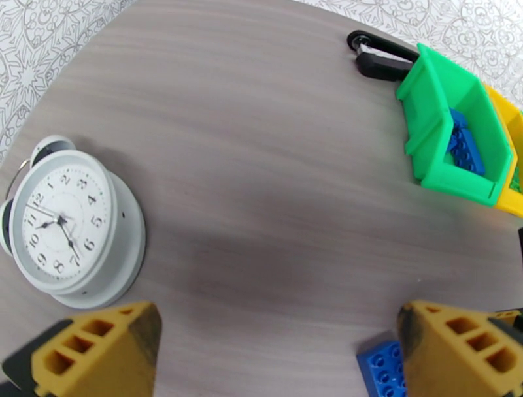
### Which side border of the image, left or right, has less space between it and the white alarm clock at pixel (65, 238)?
Left

### Is it untrue that the white alarm clock at pixel (65, 238) is not left of the blue brick at pixel (382, 369)?
Yes

